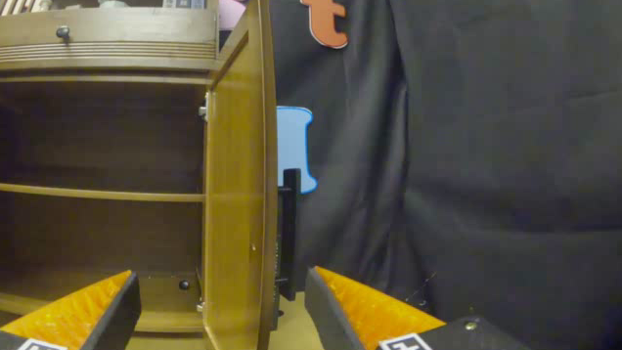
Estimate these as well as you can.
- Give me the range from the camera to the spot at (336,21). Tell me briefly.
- 109.1 cm.
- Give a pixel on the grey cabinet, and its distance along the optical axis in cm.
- I can't answer that: there isn't a grey cabinet in the photo.
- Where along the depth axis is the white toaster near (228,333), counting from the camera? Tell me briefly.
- The camera can't see the white toaster from here.
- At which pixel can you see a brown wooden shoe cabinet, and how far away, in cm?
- (81,42), 39.0 cm
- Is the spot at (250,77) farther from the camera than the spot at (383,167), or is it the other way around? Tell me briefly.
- The spot at (383,167) is the farther one.
